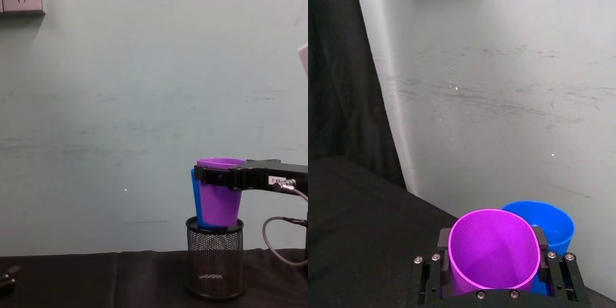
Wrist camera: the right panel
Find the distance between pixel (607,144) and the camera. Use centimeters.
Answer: 53.4 centimeters
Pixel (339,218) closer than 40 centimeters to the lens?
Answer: nope
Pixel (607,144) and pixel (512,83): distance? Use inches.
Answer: 10.5 inches
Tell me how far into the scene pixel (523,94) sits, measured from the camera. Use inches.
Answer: 24.7 inches
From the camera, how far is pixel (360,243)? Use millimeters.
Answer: 448 millimeters
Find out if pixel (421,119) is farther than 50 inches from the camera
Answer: nope
